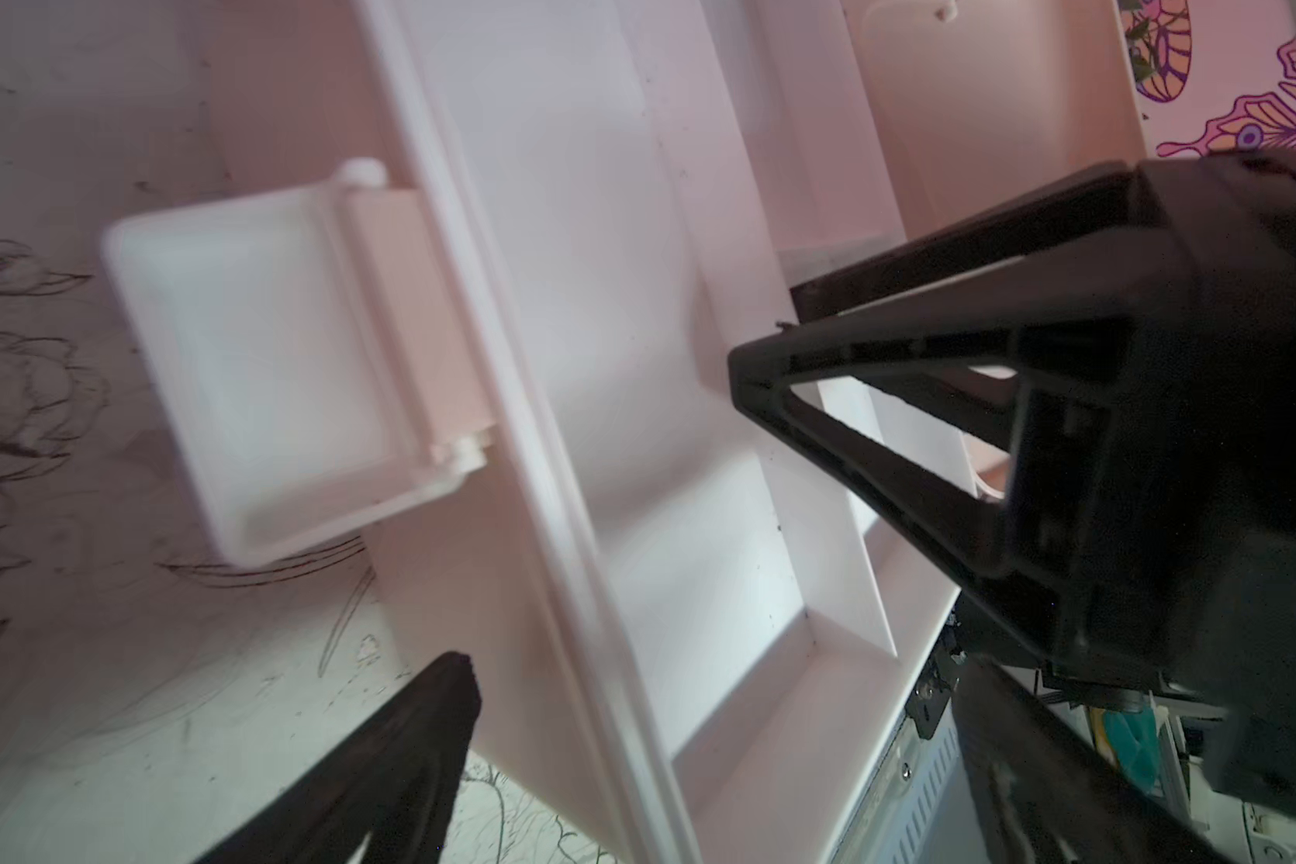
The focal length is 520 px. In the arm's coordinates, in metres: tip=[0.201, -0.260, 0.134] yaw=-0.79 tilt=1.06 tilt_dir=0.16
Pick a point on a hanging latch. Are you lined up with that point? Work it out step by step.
Hanging latch: pixel (280, 385)
Going straight down, the gripper lands at: (457, 634)
Offset right in the picture: about -0.070 m
Offset up in the picture: about 0.040 m
Picture right, in the arm's axes = (cos(yaw), sin(yaw)) = (cos(-0.79), sin(-0.79)) = (0.704, -0.710)
Picture up, in the arm's axes = (-sin(yaw), cos(yaw)) = (0.710, 0.704)
Move = offset right * picture right + offset up * picture up = -0.070 * (0.704, -0.710) + 0.040 * (0.710, 0.704) = (-0.021, 0.078) m
Target = tip + move = (0.201, -0.260) + (-0.021, 0.078) = (0.180, -0.182) m
Length of the move = sqrt((-0.021)^2 + 0.078^2) = 0.081 m
Lined up (within 0.02 m)? 0.081 >= 0.02, so no
